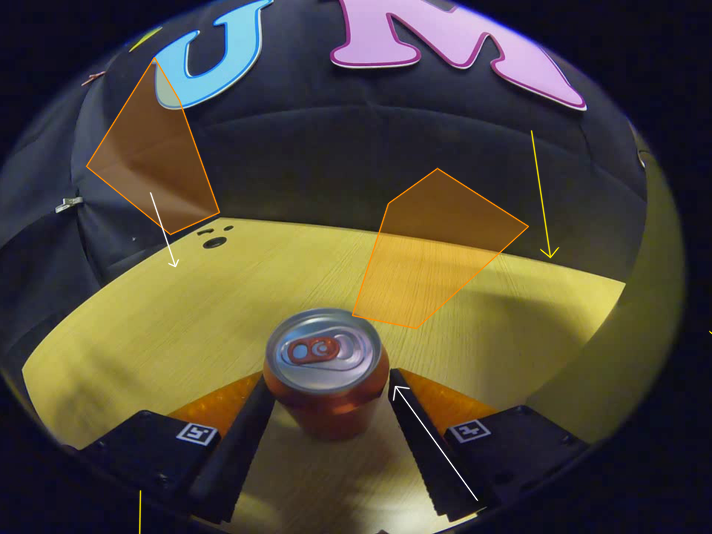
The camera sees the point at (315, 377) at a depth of nine centimetres.
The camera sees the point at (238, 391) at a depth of ten centimetres.
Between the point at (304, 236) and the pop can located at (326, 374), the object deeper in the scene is the point at (304, 236).
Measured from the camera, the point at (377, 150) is thirty-one centimetres away.
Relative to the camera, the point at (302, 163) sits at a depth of thirty-seven centimetres.
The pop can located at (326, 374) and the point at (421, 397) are five centimetres apart.
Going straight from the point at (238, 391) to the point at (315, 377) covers five centimetres.
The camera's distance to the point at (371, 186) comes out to thirty-seven centimetres.
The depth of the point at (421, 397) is ten centimetres.
